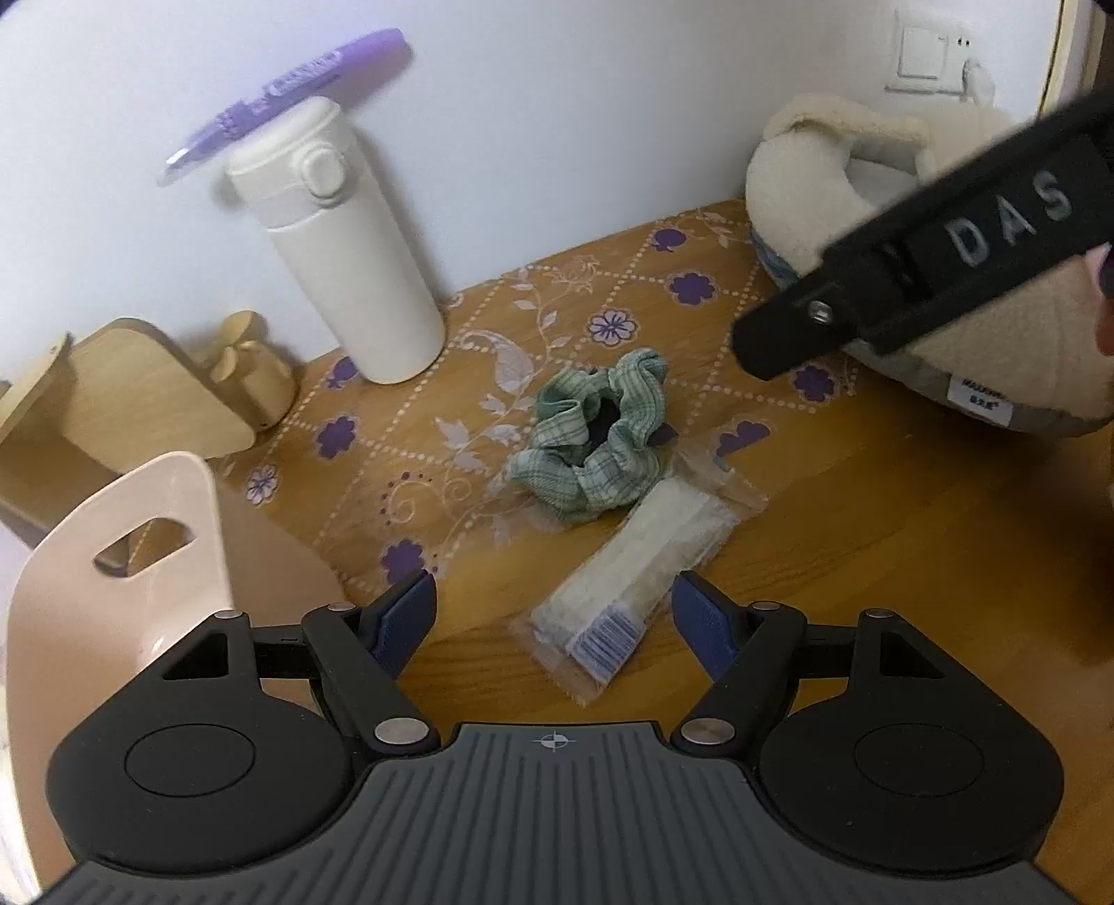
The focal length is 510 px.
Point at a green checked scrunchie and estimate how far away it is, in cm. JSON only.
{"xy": [578, 475], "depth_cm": 23.3}
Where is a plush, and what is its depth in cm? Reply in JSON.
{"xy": [965, 369], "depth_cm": 18.1}
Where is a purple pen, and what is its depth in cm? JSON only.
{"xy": [311, 76], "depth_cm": 17.2}
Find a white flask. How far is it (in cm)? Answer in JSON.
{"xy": [303, 174], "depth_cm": 17.7}
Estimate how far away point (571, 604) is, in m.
0.210
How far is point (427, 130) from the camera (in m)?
0.243
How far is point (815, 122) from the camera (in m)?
0.233
